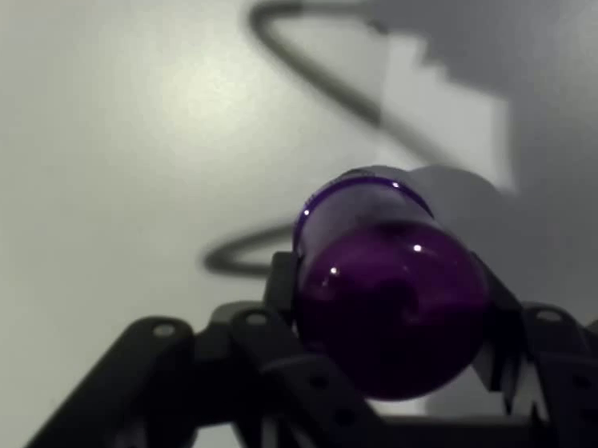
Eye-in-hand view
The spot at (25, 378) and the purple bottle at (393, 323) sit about 7 in from each other.
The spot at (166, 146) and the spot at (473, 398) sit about 6 in from each other.
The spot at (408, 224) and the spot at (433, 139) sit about 3 in from each other.
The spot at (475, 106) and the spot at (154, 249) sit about 5 in from each other.
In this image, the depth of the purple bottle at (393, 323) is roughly 5 in.
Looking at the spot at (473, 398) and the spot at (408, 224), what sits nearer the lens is the spot at (408, 224).
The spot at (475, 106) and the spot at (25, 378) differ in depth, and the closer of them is the spot at (475, 106).
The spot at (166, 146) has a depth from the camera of 8 in.
